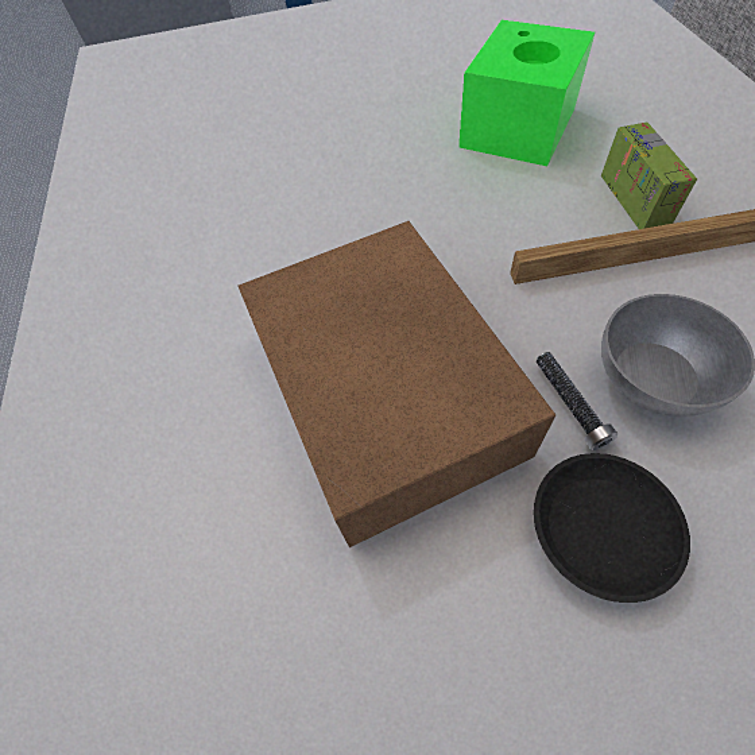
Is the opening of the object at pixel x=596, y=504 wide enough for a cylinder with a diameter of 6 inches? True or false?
false
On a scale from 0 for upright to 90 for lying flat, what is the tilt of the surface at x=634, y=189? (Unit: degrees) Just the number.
0
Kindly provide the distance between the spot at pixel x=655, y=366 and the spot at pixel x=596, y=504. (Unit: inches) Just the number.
4
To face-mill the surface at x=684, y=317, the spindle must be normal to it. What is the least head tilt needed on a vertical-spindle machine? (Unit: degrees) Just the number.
72
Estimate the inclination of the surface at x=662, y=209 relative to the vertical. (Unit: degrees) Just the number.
0
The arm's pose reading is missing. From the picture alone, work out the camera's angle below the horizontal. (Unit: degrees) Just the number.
58
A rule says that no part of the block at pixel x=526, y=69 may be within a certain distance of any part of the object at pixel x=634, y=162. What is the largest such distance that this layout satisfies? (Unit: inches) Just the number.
2
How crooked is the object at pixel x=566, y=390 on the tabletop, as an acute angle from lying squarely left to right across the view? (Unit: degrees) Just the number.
68
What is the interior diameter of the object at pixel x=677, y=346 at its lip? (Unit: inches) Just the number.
3
